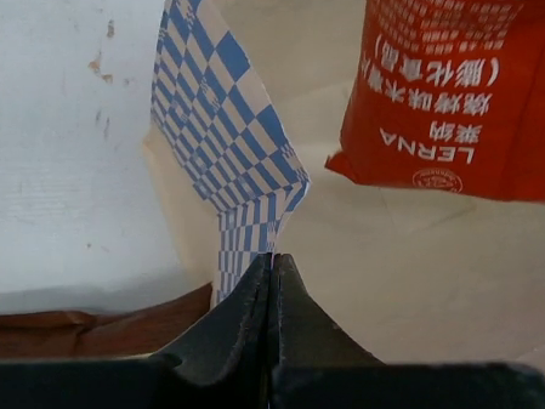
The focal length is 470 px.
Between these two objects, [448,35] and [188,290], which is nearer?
[448,35]

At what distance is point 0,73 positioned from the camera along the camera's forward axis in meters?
0.361

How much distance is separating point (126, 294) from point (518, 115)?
0.303 m

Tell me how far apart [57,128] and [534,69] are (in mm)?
329

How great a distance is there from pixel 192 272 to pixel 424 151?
229 millimetres

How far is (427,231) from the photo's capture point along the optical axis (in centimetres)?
41.9

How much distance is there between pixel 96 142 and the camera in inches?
14.73

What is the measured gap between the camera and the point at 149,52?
38.6 centimetres

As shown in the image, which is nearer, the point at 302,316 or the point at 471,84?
the point at 302,316

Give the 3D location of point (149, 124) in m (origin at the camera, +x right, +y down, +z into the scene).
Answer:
(-0.097, -0.064, 0.381)

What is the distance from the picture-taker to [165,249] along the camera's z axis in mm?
383

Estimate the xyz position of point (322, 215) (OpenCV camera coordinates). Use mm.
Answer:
(42, 9, 401)

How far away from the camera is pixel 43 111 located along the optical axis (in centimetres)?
36.6

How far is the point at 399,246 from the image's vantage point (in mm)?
417

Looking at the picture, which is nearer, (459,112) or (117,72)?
(459,112)

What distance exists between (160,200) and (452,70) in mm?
261

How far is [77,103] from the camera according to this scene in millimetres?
372
